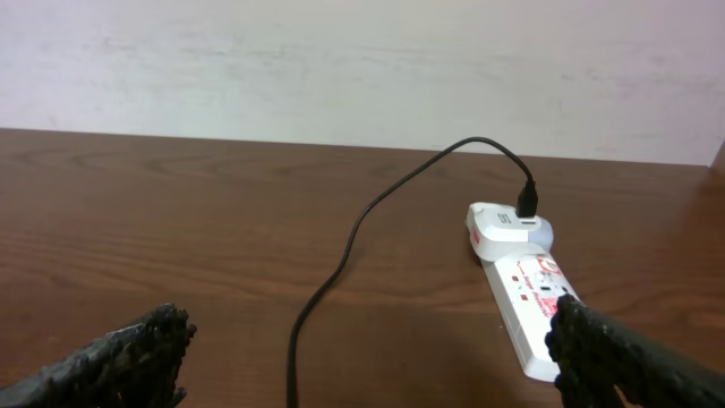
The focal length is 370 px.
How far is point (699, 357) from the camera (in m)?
0.29
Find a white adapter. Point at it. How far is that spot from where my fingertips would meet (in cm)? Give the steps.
Where the fingertips would meet: at (358, 337), depth ≈ 9.5 cm
White adapter: at (512, 239), depth ≈ 33.1 cm
Ahead = object depth − fingertip depth = 33.1 − 9.5 = 23.6 cm
Right of the fingertips ≈ 13.9 cm
Down from the fingertips ≈ -0.1 cm
Distance = √(ahead² + right² + down²) = √(23.6² + 13.9² + (-0.1)²) = 27.4 cm
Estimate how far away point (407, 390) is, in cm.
25.4
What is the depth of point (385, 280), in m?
0.35
